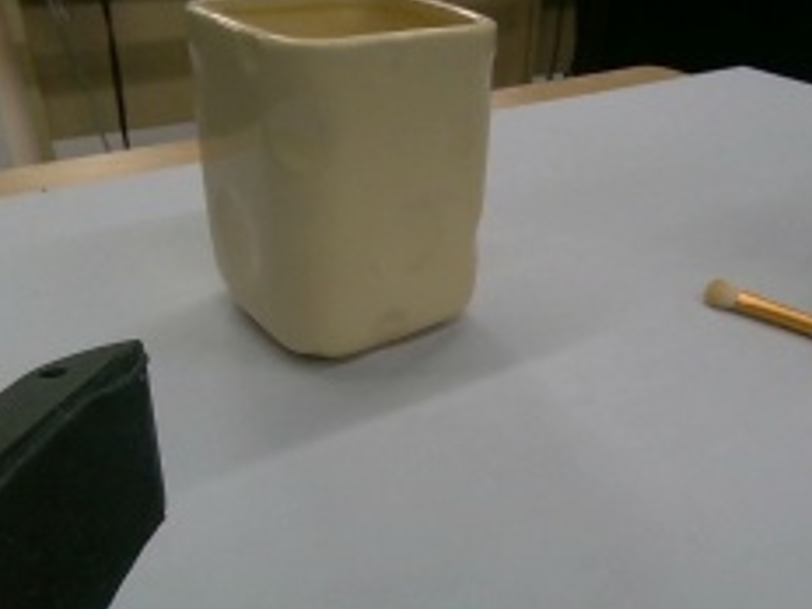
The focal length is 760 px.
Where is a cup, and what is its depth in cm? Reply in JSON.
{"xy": [337, 71], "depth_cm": 21.2}
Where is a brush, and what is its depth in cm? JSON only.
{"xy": [726, 299], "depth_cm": 32.0}
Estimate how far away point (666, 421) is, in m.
0.258
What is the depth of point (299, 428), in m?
0.245
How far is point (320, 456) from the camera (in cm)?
23.5
